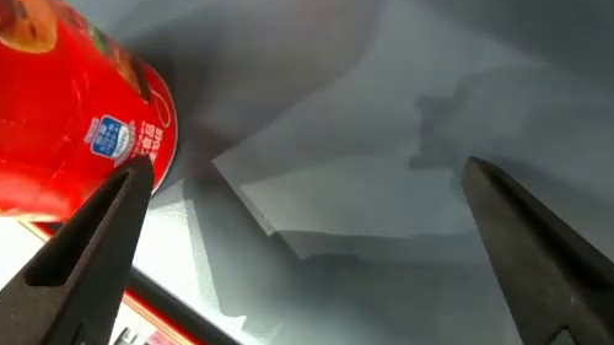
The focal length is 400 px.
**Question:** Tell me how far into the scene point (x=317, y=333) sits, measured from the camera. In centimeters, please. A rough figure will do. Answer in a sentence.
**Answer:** Point (x=317, y=333) lies at roughly 13cm from the camera.

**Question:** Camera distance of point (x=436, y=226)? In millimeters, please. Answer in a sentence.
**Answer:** In camera coordinates, point (x=436, y=226) has a depth of 132mm.

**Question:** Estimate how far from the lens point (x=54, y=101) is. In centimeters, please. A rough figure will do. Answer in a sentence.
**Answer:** Relative to the camera, point (x=54, y=101) sits at a depth of 9cm.

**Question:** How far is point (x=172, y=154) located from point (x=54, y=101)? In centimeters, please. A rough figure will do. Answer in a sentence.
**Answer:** Point (x=172, y=154) and point (x=54, y=101) are 6cm apart.

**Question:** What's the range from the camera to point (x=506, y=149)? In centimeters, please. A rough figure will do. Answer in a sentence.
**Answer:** From the viewpoint of this photo, point (x=506, y=149) is 13cm away.

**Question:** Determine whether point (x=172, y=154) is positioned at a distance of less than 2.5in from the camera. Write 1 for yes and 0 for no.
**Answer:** 0

